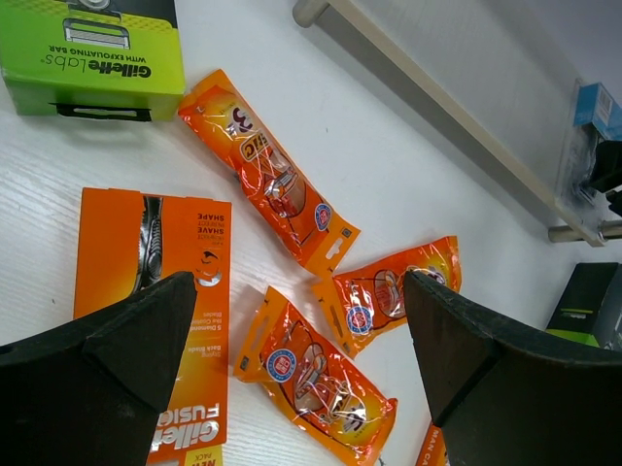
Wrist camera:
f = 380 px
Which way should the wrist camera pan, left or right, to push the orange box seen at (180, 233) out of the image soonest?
right
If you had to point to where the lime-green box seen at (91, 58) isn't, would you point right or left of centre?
right
